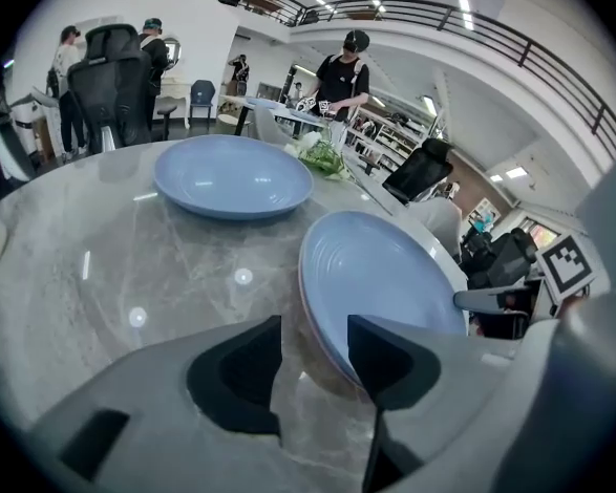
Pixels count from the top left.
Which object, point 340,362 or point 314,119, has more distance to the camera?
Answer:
point 314,119
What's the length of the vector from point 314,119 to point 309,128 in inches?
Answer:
8.2 inches
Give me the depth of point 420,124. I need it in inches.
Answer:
66.3 inches
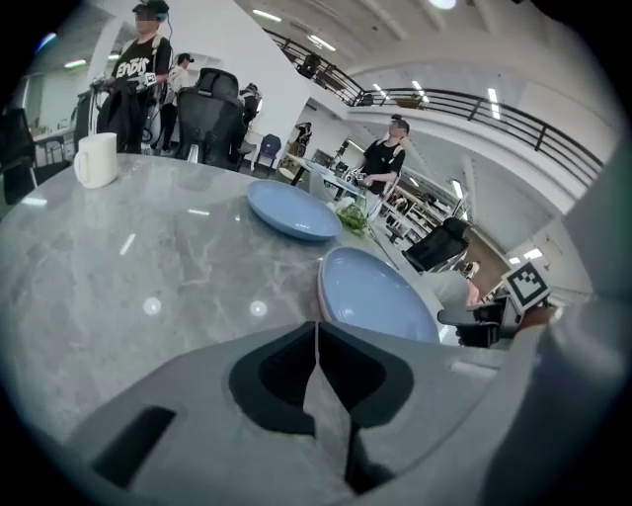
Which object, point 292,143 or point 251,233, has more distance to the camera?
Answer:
point 292,143
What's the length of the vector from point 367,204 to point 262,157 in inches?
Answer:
105.8 inches
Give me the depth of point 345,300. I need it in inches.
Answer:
8.9 inches
